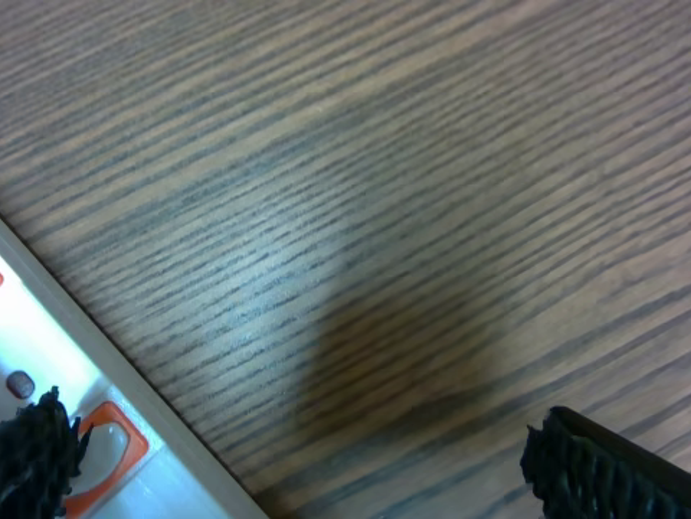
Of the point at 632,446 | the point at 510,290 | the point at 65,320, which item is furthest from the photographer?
the point at 510,290

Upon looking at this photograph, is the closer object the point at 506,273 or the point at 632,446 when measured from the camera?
the point at 632,446

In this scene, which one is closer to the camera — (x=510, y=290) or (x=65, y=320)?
(x=65, y=320)

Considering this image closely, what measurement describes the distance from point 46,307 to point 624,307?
15.1 cm

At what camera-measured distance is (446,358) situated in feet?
0.423

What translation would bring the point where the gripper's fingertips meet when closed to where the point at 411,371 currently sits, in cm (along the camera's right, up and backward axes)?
(2.4, 0.4, -3.3)

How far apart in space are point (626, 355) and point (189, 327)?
12.0cm

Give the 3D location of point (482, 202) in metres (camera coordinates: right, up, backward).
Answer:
(0.039, 0.016, -0.135)

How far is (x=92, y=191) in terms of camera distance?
131mm

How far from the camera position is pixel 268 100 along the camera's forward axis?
0.447 feet

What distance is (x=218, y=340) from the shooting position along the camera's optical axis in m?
0.127

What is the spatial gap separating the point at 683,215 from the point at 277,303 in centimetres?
11.7

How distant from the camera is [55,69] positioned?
135mm

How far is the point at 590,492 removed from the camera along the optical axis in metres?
0.083

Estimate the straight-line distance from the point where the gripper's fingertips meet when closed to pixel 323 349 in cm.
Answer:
3.5

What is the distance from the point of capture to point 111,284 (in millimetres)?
128

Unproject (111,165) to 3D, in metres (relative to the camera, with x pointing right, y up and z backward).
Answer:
(-0.069, 0.028, -0.132)

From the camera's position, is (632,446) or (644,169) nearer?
(632,446)

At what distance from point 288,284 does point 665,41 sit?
0.434ft

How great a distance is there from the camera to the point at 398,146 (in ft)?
0.446

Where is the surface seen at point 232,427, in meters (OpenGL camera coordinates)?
(-0.031, -0.045, -0.124)

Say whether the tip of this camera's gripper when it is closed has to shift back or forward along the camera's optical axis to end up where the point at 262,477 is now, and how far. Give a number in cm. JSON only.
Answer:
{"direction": "forward", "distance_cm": 2.8}

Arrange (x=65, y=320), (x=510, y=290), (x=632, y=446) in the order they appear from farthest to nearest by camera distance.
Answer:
(x=510, y=290), (x=65, y=320), (x=632, y=446)

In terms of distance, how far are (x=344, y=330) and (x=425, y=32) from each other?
0.092 metres

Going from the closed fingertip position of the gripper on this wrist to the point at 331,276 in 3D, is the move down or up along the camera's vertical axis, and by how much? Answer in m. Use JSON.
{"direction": "up", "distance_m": 0.030}

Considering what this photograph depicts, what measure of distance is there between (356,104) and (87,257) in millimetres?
89

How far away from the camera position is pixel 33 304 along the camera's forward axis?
107 mm
